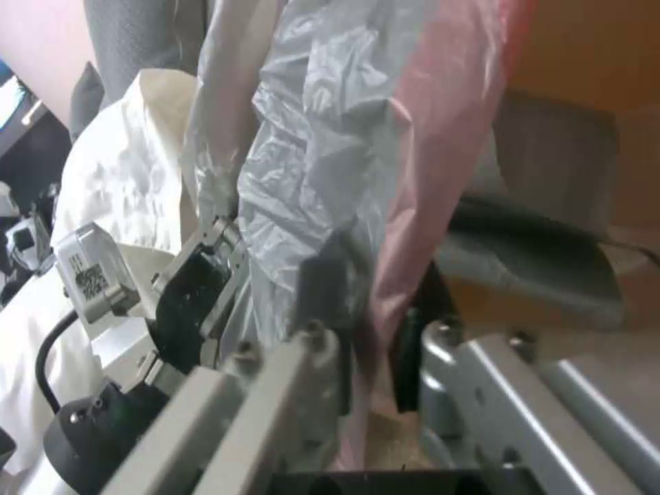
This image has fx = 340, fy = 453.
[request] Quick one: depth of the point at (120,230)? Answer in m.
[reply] 0.307m.
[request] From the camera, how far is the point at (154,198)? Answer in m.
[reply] 0.295m.
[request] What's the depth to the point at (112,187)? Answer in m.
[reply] 0.305m.
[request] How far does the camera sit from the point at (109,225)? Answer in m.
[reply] 0.310m.
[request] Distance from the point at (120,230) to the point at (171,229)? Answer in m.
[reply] 0.055m.
